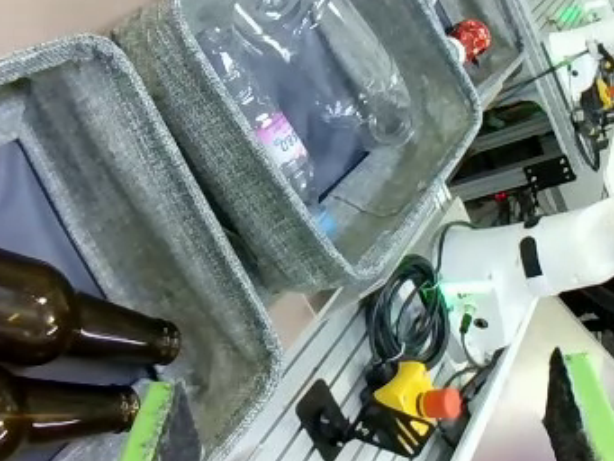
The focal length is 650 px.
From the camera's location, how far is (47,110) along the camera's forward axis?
13.89 inches

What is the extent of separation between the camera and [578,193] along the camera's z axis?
6.463ft

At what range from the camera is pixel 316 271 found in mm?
404

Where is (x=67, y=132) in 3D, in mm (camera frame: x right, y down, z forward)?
(-139, -56, 357)

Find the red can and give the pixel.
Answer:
[470, 40]

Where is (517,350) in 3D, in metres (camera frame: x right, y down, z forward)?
(0.331, 0.191, 0.985)

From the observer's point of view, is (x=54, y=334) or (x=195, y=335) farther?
(x=195, y=335)

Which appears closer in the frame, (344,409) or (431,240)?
(344,409)

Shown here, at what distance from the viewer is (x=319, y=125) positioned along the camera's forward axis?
0.573 metres

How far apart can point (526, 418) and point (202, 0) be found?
0.810m

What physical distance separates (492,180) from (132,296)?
6.096 feet

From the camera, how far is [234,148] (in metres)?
0.382

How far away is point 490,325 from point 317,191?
1.666ft

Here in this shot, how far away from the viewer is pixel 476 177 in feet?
7.020

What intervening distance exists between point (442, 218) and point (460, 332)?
0.184 meters

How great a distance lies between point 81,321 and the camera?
12.08 inches

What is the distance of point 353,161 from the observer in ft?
1.953

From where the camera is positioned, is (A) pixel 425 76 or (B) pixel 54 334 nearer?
(B) pixel 54 334
